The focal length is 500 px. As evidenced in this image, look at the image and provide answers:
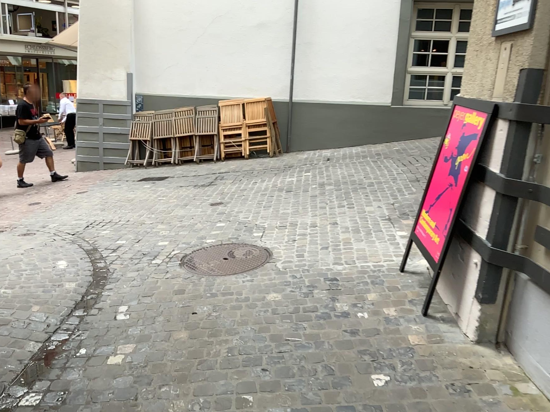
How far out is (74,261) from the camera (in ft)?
13.5

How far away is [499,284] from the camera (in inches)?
99.9

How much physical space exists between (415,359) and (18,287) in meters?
2.68

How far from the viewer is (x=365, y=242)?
4.24 m

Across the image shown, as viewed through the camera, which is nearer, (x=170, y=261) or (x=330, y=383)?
(x=330, y=383)

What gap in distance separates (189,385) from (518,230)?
69.7 inches

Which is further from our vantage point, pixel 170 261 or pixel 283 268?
pixel 170 261

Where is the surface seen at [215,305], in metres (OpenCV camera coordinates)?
(-0.39, 0.65, 3.24)

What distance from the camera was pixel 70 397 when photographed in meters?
2.34

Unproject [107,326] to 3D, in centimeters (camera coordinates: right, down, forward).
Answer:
(-102, 73, 301)

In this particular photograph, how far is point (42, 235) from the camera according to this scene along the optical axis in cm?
476

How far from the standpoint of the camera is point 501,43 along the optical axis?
8.98 feet

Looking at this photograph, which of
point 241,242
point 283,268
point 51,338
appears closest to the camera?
point 51,338

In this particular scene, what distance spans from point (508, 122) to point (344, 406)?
5.19 ft

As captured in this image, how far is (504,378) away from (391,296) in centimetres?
96

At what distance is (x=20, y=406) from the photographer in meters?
2.28

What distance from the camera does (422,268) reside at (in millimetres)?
3687

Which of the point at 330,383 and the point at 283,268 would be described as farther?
the point at 283,268

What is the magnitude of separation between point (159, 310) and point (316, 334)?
1057 mm

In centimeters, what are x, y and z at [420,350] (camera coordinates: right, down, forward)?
(75, 75, 263)

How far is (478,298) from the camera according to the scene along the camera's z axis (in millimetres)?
2641

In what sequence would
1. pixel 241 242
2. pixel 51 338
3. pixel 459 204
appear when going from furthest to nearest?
pixel 241 242 → pixel 459 204 → pixel 51 338

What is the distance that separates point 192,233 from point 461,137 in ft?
8.99
